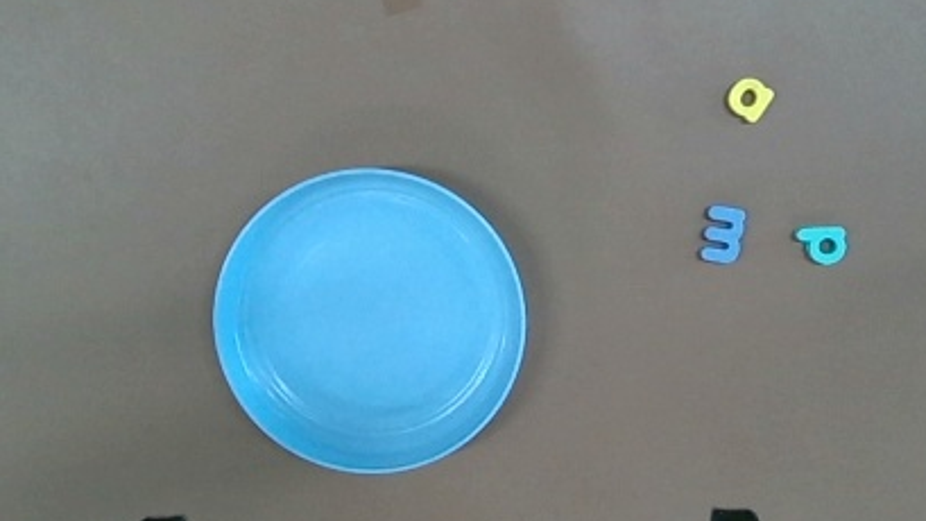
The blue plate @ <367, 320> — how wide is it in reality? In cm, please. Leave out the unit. 19.8
